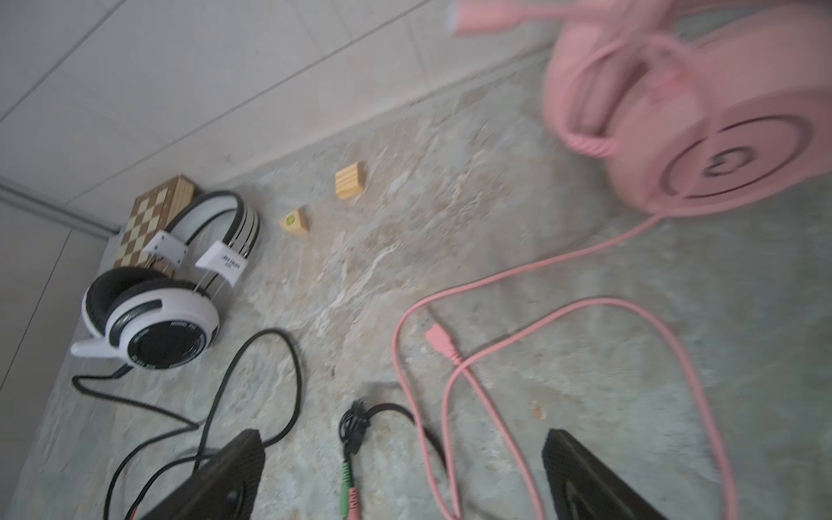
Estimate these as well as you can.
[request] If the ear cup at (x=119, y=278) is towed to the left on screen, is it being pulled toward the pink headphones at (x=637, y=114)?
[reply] no
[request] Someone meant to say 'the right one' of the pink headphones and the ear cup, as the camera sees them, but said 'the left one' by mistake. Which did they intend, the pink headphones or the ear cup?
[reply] the pink headphones
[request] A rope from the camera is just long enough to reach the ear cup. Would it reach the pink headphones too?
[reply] yes
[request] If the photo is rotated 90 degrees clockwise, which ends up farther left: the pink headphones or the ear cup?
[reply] the ear cup
